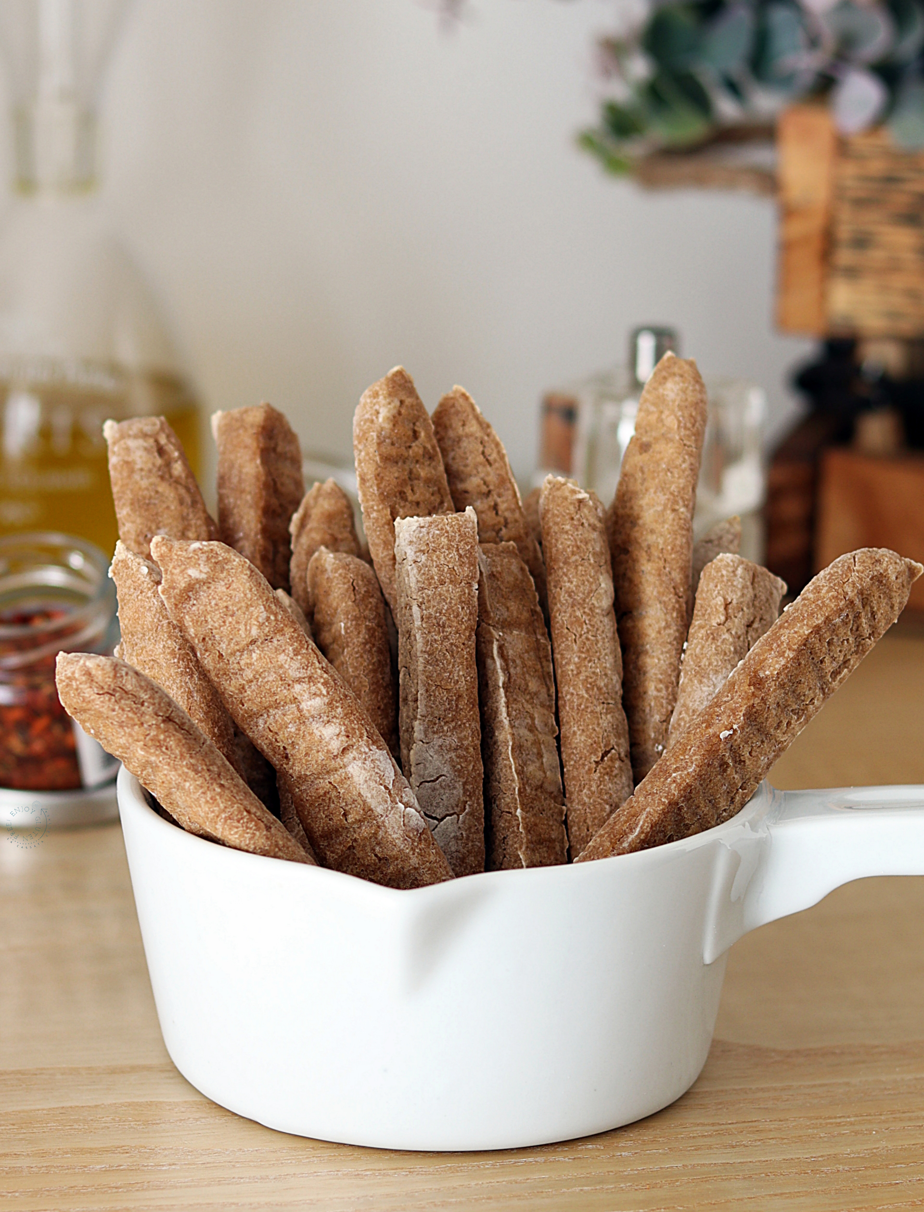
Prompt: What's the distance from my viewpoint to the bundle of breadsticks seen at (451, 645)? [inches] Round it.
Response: 15 inches

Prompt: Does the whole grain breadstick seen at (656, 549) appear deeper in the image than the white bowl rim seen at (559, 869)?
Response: yep

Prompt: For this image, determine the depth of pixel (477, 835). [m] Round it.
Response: 0.39 metres

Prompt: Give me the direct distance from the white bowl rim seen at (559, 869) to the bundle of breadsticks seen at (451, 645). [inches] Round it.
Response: 2 inches

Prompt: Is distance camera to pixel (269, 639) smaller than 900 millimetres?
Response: yep

